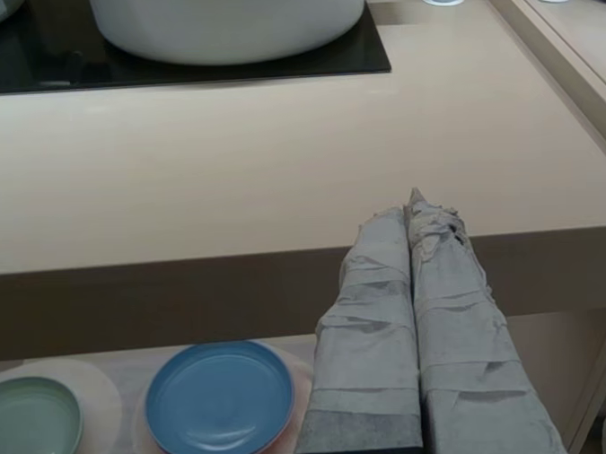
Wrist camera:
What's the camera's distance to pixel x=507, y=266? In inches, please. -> 15.9 inches
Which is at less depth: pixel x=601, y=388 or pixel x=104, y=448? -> Pixel x=601, y=388
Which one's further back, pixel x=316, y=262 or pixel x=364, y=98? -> Pixel x=364, y=98
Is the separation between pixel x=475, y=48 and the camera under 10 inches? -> No
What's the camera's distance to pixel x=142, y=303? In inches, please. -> 16.2 inches
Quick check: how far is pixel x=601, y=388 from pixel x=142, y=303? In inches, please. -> 17.1 inches
